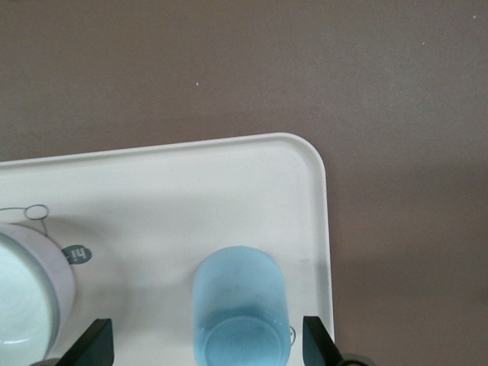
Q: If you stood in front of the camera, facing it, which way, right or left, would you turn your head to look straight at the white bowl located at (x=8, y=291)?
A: right
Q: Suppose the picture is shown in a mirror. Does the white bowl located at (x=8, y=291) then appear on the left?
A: no
